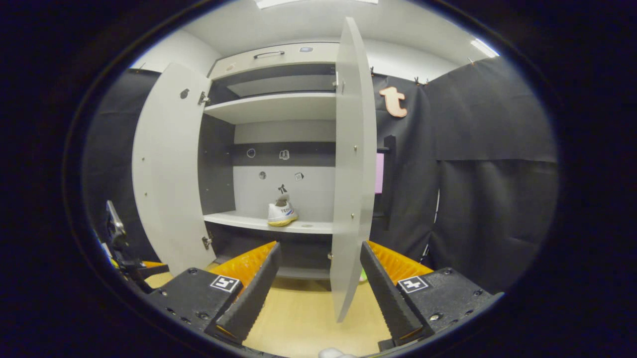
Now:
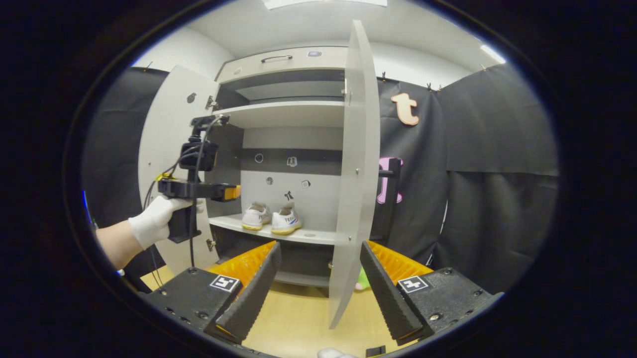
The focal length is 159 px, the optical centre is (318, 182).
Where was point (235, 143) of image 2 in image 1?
[226, 139]
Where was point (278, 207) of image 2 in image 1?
[273, 200]
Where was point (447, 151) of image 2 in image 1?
[436, 142]
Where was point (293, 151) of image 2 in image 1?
[285, 145]
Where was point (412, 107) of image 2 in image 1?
[400, 100]
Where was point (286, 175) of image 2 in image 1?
[279, 168]
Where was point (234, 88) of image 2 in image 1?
[226, 84]
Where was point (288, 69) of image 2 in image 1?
[280, 64]
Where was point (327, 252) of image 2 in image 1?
[325, 243]
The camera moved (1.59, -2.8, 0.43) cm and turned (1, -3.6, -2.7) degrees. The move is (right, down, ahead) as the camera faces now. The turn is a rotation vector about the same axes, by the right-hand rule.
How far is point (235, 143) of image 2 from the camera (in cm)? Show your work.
Same point in image 1: (226, 139)
Lens distortion: too large to triangulate
Depth ~ 63.6 cm
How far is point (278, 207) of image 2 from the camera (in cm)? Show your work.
Same point in image 1: (273, 200)
Lens distortion: small
With the camera's turn undone = (273, 200) rotated by (-1, 3.6, 2.7) degrees = (283, 201)
Parallax in y = 201 - 207 = -6 px, too small to triangulate
Depth ~ 73.5 cm
